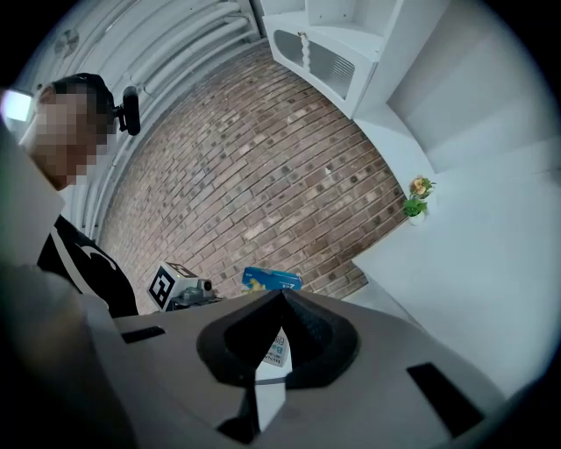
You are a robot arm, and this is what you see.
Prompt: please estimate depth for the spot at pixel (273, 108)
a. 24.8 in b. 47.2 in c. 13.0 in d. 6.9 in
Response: a. 24.8 in

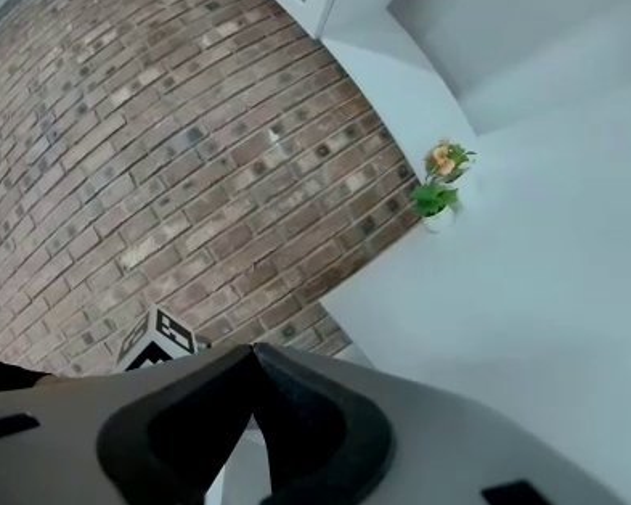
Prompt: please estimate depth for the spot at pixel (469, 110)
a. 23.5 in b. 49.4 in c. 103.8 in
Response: a. 23.5 in

